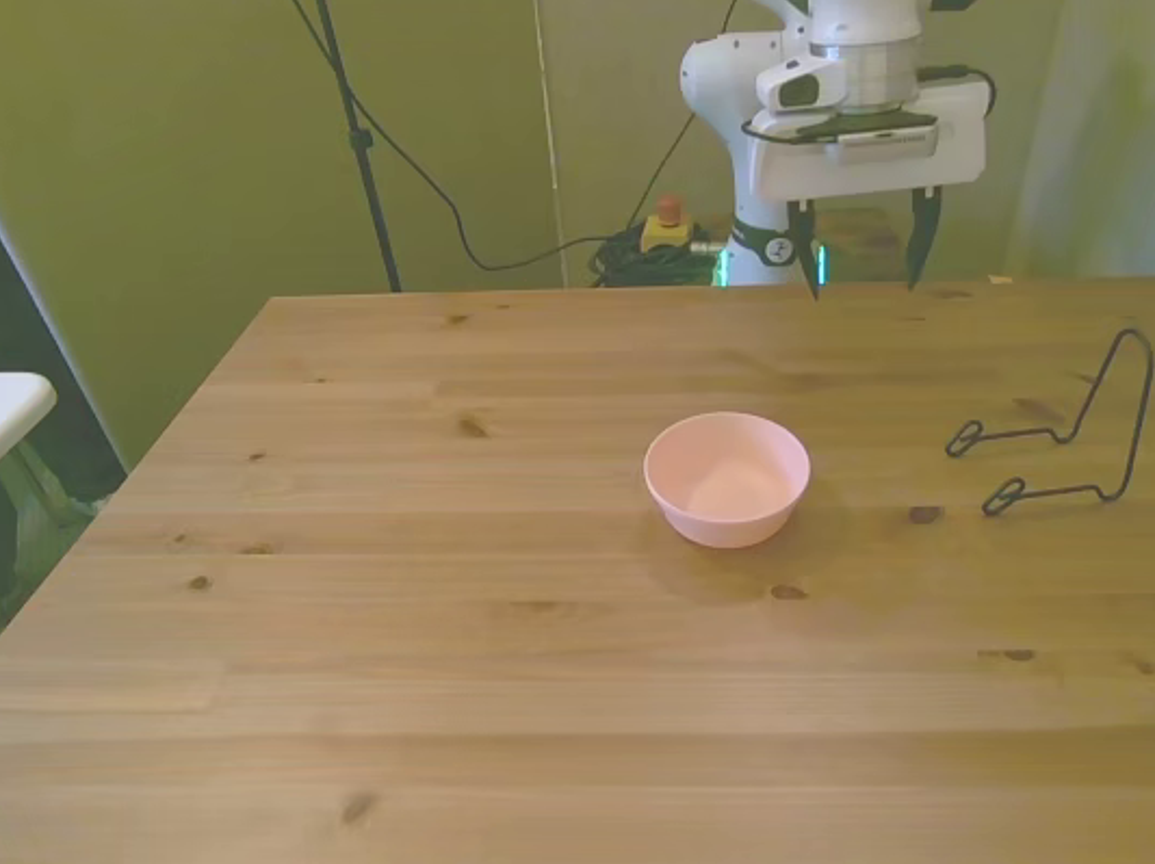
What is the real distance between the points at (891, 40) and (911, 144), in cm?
9.4
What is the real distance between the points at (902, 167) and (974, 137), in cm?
6.0
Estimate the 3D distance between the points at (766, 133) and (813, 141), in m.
0.043
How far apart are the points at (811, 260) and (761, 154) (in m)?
0.111
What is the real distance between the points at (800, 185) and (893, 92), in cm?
10.4
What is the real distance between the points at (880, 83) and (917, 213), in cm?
13.0
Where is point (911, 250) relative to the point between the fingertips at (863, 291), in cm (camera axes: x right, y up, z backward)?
3.7, 3.5, 2.2
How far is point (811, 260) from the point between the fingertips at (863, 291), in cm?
6.3
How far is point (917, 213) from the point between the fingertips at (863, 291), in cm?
8.6
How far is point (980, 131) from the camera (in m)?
0.697
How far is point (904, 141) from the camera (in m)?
0.702
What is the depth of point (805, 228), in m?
0.742
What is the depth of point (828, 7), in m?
0.648
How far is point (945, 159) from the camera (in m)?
0.707
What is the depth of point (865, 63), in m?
0.649
